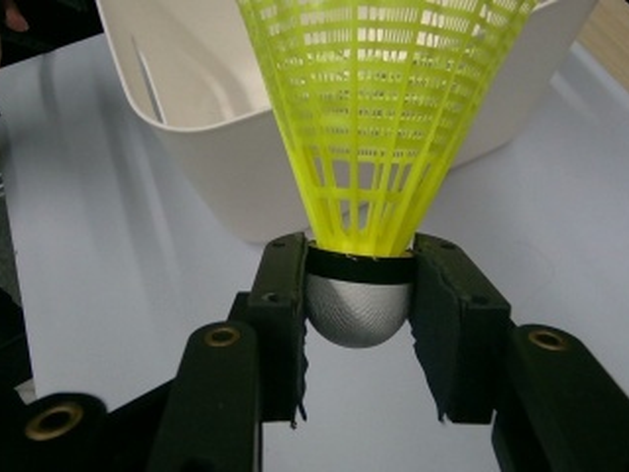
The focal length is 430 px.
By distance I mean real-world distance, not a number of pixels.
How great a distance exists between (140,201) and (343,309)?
11.65 inches

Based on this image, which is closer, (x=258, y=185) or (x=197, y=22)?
(x=258, y=185)

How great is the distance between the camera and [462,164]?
1.092ft

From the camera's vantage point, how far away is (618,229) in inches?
11.94

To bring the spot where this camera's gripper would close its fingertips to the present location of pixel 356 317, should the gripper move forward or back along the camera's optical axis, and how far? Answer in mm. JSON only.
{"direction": "back", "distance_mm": 25}

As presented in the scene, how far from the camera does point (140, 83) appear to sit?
219 millimetres

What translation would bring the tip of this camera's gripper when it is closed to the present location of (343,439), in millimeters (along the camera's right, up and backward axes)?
(8, -118, -149)

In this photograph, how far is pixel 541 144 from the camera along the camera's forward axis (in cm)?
33.6

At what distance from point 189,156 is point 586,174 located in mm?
294

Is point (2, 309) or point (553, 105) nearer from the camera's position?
point (553, 105)

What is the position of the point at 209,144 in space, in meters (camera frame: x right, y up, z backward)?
(-0.047, 0.041, -0.190)

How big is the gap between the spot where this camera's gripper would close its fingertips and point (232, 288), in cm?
20.8

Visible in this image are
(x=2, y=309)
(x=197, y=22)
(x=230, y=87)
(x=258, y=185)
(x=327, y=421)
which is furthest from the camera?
(x=2, y=309)

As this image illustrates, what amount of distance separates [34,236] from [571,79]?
46.0cm

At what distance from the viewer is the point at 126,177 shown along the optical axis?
352 mm

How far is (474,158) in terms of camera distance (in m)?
0.334

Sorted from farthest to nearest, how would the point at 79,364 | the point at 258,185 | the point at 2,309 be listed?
the point at 2,309, the point at 79,364, the point at 258,185

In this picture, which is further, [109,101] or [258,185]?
[109,101]

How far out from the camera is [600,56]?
402 mm

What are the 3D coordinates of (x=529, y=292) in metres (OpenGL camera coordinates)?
(0.147, -0.038, -0.289)

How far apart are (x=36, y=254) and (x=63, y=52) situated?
0.214 meters

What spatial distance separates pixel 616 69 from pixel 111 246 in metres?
0.471

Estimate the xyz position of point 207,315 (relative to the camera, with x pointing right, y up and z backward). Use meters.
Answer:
(-0.075, -0.056, -0.300)

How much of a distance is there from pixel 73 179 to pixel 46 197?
0.026 metres

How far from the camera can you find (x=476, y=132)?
0.940 ft

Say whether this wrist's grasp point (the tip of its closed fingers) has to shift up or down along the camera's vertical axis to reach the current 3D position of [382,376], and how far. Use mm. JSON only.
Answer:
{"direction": "down", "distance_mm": 84}

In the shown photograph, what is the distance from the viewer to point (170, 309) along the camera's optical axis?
304 mm
